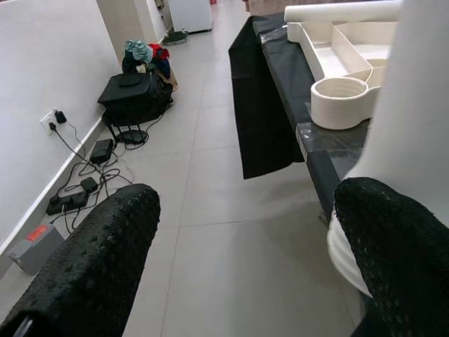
> The round white socket @ (340, 102) is how far from the camera?
33.9 centimetres
> Does a 20 centimetres opening suffice to grasp the round white socket @ (340, 102) across its width? (yes/no)
yes
